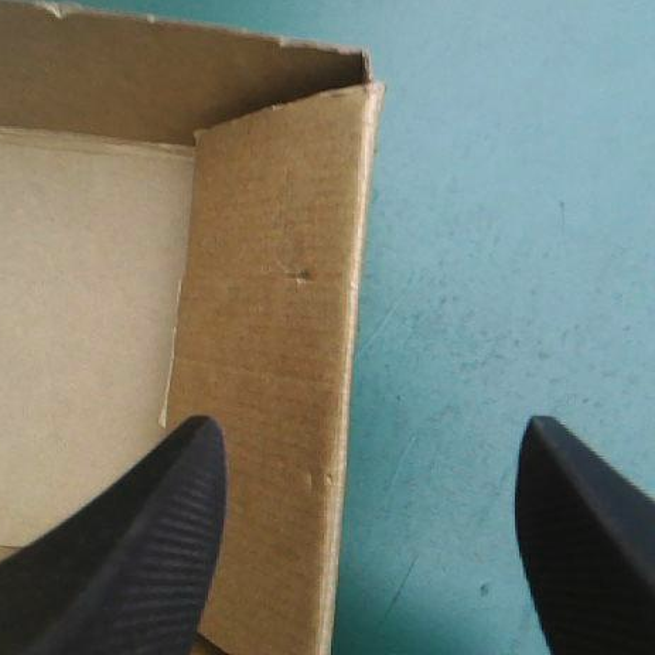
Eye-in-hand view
Should the jaws be shifted right to match up with the box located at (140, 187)? Answer yes or no.
no
Question for the scene: gripper goes 9 centimetres ahead in its facing direction — is the box still beyond it? Answer yes or no.
yes
Looking through the gripper camera, what's the vertical distance between the gripper's aim line and the box? [centimeters]
0.6 centimetres up
